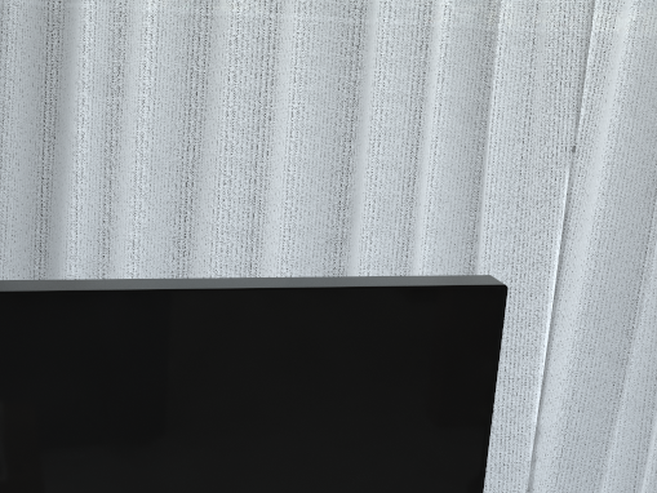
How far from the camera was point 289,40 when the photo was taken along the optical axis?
1.90m

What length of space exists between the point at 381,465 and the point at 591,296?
1.69 meters

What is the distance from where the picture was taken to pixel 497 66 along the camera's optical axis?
2.03m

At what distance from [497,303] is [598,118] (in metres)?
1.57

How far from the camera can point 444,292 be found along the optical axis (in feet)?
1.86

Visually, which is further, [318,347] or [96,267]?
[96,267]

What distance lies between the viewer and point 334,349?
1.83ft

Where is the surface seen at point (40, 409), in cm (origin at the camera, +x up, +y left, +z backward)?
(-8, 13, -52)

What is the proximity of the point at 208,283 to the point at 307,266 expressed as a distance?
1.46 metres

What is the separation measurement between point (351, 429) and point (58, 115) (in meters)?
1.28

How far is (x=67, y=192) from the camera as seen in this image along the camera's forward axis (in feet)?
6.06

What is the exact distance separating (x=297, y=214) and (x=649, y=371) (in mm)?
793

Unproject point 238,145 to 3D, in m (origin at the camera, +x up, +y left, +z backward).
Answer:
(0.17, 0.15, -1.91)

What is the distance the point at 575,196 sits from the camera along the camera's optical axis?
2.10m

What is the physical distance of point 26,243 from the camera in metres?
1.80

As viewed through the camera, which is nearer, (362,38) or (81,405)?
(81,405)

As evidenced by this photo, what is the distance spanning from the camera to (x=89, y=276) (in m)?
1.87

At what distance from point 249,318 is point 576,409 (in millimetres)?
1811

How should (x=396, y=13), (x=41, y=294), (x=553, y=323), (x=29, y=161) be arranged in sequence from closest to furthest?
(x=41, y=294)
(x=29, y=161)
(x=396, y=13)
(x=553, y=323)

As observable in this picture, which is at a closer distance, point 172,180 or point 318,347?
point 318,347

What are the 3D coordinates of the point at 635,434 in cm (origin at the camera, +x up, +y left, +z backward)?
(-37, -61, -229)

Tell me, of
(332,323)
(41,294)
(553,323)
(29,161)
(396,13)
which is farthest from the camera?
(553,323)

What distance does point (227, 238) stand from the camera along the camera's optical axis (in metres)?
1.95
